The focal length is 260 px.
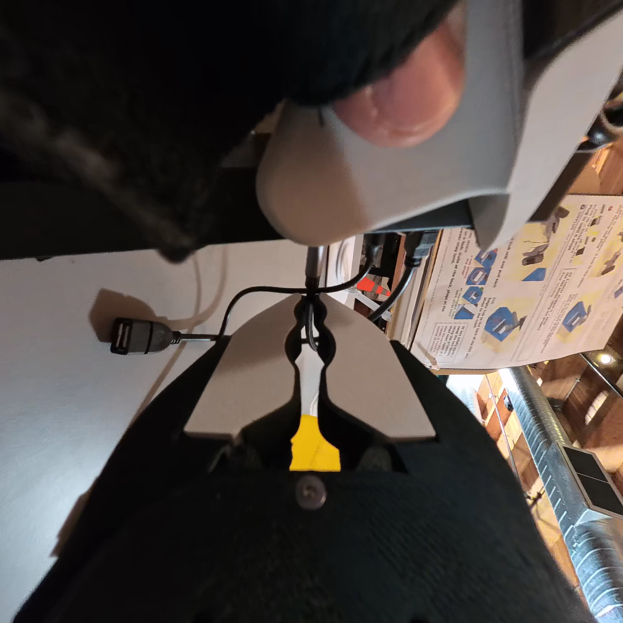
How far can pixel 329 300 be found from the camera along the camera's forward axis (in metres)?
0.120

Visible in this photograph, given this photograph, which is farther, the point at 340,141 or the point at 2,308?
the point at 2,308

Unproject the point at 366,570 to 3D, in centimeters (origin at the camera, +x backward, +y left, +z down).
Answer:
(-4.1, -0.9, 4.1)

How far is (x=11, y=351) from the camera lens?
0.097 meters

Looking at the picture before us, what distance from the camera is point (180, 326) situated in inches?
6.69

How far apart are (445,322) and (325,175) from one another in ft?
1.375

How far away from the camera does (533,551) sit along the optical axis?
0.154ft

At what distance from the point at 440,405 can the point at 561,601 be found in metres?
0.037

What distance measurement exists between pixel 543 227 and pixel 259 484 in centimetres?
46.5

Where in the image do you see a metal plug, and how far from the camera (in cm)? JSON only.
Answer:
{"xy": [315, 266], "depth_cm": 12.3}

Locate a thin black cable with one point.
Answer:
(257,289)

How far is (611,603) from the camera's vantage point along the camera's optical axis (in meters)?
1.793

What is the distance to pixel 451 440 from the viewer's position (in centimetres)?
6.4

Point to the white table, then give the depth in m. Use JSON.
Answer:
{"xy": [67, 438], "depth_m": 0.121}

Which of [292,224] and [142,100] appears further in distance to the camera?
[292,224]

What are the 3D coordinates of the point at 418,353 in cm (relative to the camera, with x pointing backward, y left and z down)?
(-44.1, -18.1, 7.1)

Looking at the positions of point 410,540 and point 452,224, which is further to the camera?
point 452,224

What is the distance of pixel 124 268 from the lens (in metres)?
0.129

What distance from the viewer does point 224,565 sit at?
0.041 m
